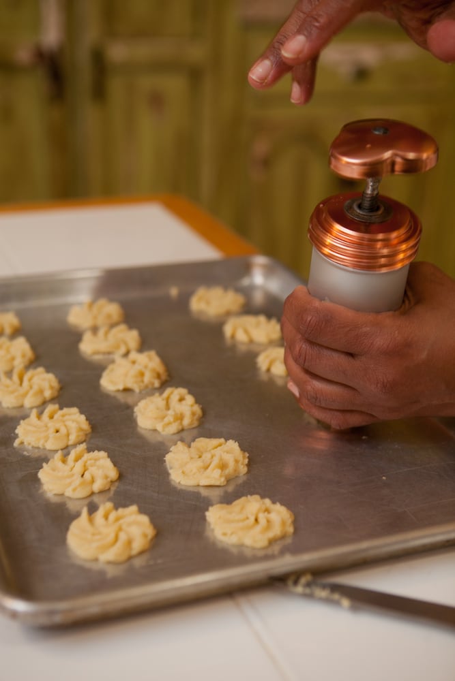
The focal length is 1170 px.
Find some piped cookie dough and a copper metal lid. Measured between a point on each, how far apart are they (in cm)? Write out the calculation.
Piped cookie dough: at (110, 534), depth ≈ 60.7 cm
Copper metal lid: at (364, 235), depth ≈ 63.2 cm
Offset across the image ≈ 20.7 cm
Depth offset = 63.2 − 60.7 = 2.5 cm
Distance = √(offset across the image² + depth offset²) = √(20.7² + 2.5²) = 20.9 cm
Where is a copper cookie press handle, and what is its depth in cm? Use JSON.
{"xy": [380, 150], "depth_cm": 61.8}
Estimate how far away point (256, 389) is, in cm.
77.6
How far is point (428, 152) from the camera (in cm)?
62.0
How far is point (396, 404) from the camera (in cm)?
66.3
